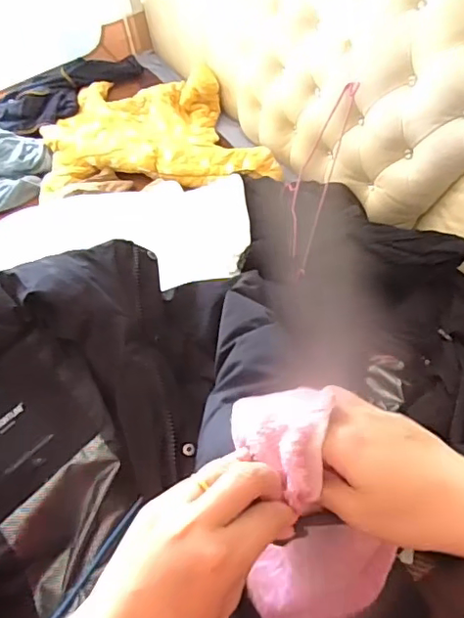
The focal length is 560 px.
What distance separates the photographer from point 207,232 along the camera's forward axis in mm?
1085

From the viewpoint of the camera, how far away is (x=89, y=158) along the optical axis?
136.2 cm

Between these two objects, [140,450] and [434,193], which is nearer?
[140,450]

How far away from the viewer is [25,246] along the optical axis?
1117 millimetres

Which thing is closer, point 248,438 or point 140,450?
point 248,438

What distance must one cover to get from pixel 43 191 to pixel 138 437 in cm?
89.1

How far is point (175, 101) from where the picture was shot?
147.5 cm

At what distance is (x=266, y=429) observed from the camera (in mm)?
324

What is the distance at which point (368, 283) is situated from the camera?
987mm

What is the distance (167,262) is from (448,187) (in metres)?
0.529

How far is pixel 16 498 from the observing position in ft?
1.848

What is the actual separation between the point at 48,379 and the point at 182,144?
94.5 centimetres

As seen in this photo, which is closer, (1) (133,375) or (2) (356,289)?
(1) (133,375)

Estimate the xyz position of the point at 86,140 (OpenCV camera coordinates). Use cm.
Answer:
(-37.2, -43.2, 140.7)

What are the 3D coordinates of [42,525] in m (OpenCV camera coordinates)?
(-0.186, 0.212, 0.548)

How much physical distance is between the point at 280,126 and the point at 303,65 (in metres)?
0.165

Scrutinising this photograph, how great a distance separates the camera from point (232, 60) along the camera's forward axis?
134.2cm

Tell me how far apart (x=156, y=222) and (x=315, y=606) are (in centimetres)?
79.0

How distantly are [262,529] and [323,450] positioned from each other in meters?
0.058

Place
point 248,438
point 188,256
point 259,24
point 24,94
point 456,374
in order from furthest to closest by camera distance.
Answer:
point 24,94
point 259,24
point 188,256
point 456,374
point 248,438

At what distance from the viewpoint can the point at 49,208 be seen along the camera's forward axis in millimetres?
1225

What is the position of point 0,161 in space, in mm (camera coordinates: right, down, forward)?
(-595, -379, 1411)

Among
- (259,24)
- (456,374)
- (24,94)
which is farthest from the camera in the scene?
(24,94)
